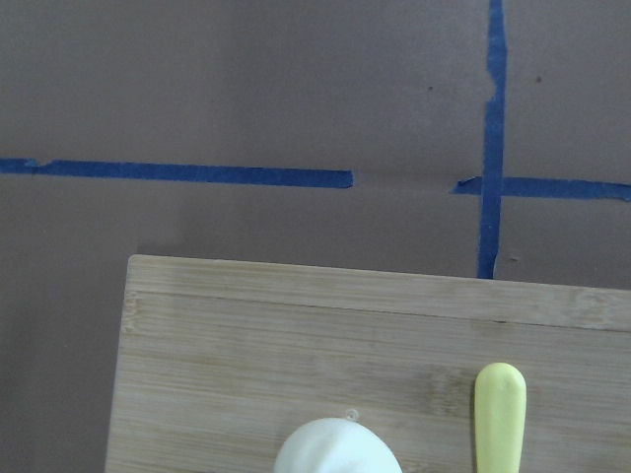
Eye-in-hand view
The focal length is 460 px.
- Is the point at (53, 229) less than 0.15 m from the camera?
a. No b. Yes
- a
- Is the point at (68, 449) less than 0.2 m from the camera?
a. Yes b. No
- b
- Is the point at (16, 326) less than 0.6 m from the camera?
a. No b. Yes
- b
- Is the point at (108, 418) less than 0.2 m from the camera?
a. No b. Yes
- a
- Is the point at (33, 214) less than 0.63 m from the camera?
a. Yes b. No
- a
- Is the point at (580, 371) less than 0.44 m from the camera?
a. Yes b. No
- a
